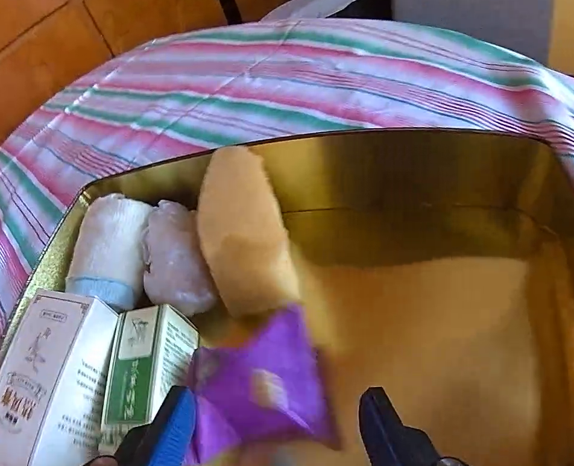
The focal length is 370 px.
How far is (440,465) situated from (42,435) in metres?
0.149

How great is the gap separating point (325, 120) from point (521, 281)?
0.601 feet

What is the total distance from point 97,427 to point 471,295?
19.0 cm

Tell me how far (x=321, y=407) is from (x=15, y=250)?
1.097 feet

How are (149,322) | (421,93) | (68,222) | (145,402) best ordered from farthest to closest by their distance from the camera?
(421,93)
(68,222)
(149,322)
(145,402)

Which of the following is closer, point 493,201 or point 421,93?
point 493,201

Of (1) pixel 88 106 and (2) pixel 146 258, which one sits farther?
(1) pixel 88 106

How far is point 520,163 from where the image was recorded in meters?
0.155

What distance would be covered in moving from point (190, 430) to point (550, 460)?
0.142m

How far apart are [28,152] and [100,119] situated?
0.157m

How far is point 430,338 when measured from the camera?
0.151 metres

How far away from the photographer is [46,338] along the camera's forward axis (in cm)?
14.3

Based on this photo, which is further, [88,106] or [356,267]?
[88,106]

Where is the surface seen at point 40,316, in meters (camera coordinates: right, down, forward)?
(-0.124, 0.037, 0.153)

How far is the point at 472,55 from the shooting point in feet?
0.964

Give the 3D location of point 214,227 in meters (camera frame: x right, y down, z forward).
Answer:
(-0.029, -0.002, 0.145)

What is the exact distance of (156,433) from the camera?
0.082m

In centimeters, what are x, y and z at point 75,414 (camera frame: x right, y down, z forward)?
(-9.5, 7.7, 13.1)

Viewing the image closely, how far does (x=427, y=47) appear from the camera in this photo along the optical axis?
0.314m

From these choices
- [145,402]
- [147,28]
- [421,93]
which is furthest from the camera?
[147,28]

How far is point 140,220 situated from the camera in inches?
7.94

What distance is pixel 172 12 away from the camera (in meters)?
0.852

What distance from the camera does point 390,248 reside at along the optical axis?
18.7 cm
